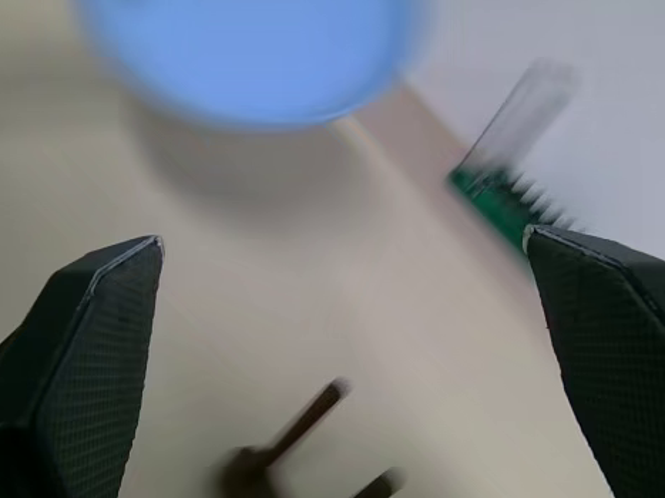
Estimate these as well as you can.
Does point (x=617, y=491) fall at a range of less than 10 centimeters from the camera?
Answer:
yes
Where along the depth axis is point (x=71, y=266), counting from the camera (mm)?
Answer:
Point (x=71, y=266) sits about 77 millimeters away.
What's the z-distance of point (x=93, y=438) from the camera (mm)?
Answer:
I'd say 69 millimeters.
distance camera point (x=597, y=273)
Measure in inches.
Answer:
3.2 inches or so.
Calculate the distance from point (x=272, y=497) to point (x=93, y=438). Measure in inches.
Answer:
My estimate is 8.0 inches.
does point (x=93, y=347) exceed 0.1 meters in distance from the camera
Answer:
no
